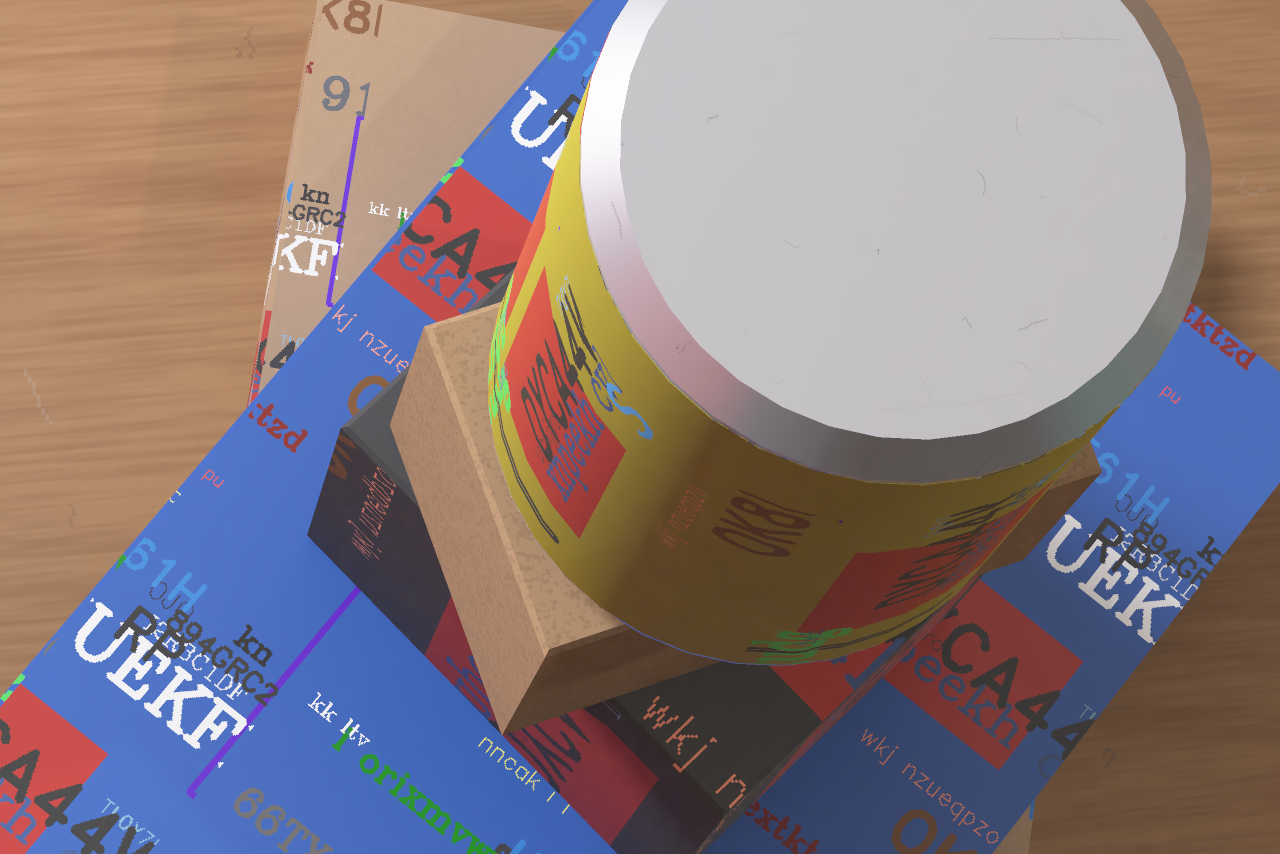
Could you check which is nearer to the camera, the spot at pixel (520, 534) or the spot at pixel (783, 62)? Tell me briefly. -> Should be the spot at pixel (783, 62).
How much is the distance from the spot at pixel (138, 724) to the can seen at (838, 302)? In cm, please. Tell me briefly. -> Estimated: 24.5 cm.
What distance is the can seen at (838, 302) from the camera at? In cm, please. Tell me briefly. -> 60.8 cm from the camera.
Find the depth of the spot at pixel (884, 127). In cm, please. Tell me briefly. -> It's about 61.4 cm away.
Estimate the distance that separates the spot at pixel (922, 342) and the spot at pixel (783, 62). In cm, please. Tell me briefly. -> Around 3.6 cm.
